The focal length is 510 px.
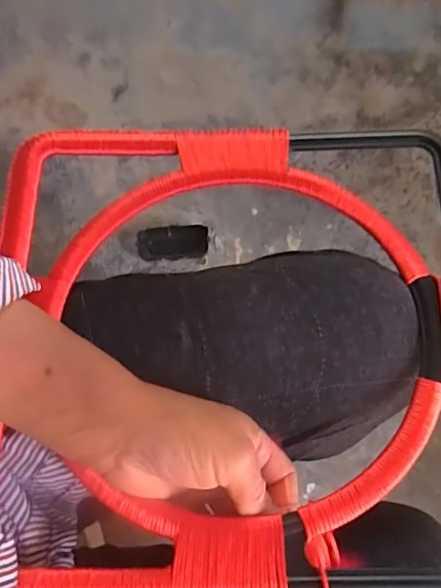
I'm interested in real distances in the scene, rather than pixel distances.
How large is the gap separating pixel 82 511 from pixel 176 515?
17.9 cm

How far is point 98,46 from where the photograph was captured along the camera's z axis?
37.35 inches

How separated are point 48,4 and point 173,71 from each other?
265 millimetres

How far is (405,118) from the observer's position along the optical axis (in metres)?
0.888

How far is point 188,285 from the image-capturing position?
1.120 feet

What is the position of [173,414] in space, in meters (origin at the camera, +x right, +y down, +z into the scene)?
(-0.025, 0.066, 0.268)

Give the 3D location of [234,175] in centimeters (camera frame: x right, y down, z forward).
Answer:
(1.1, -8.5, 39.7)

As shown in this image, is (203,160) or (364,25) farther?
(364,25)

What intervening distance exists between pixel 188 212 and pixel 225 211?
0.059 metres

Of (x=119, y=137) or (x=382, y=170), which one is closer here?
(x=119, y=137)

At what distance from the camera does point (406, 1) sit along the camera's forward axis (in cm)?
101.3

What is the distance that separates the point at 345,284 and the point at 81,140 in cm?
22.9

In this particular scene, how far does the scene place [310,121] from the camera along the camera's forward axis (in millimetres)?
910

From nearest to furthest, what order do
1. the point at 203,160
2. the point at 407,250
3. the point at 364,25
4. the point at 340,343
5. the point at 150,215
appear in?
the point at 340,343, the point at 407,250, the point at 203,160, the point at 150,215, the point at 364,25

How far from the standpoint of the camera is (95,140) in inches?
16.26

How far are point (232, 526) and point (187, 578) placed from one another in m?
0.038

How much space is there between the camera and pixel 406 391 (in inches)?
13.13

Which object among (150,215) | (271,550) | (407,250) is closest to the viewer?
(271,550)

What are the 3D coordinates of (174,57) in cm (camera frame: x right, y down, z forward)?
(-7.7, -38.5, 91.9)

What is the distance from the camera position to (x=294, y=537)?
280 mm

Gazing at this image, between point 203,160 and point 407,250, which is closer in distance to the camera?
point 407,250

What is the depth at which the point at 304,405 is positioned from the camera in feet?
1.065

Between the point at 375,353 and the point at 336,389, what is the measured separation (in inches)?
1.34
